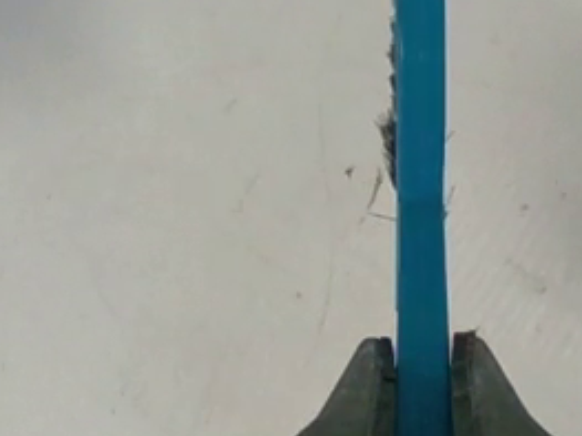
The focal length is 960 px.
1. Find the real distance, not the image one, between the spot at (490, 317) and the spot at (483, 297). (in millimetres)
about 9 mm
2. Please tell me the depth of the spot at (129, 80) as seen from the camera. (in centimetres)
about 51.7 cm
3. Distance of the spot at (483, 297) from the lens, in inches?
about 15.2 in
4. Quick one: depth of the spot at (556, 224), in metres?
about 0.376 m
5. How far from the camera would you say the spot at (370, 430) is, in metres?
about 0.102 m
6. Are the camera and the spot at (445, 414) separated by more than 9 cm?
yep
